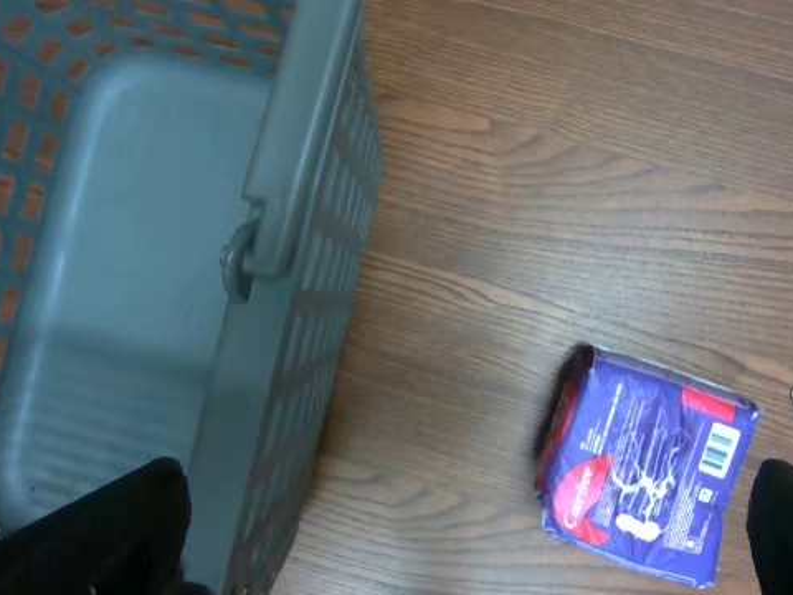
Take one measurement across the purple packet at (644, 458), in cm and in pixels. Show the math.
True size ≈ 12.9 cm
Endpoints: (616, 560), (669, 371)
Size in pixels = √((669 - 616)² + (560 - 371)²) = 196 px
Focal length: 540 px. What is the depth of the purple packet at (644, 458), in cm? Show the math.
Distance from the camera = focal length · true size / size in pixels = 540 · 12.9 / 196 = 35.5 cm
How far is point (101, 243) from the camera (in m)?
0.415
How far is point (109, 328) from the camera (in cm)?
41.4
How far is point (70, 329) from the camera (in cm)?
41.4
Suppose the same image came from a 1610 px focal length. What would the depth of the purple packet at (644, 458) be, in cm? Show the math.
Distance from the camera = focal length · true size / size in pixels = 1610 · 12.9 / 196 = 106.0 cm
